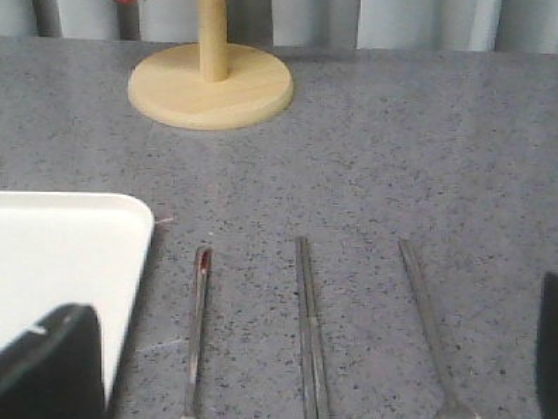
Prompt: To reach the fork near (192, 402), how far do I go left or right, up or down, forward or back? Tell me briefly.
Response: Roughly 0.066 meters left, 0.173 meters down and 0.194 meters forward.

Prompt: Still short of the spoon near (447, 384) after the jaws advance 0.1 meters straight ahead? (Y/N)
Response: Y.

Prompt: I need to point straight at the spoon near (447, 384). How much left/right, how much up/down? Answer in a sentence.
Response: Adjust 0.069 meters right and 0.175 meters down.

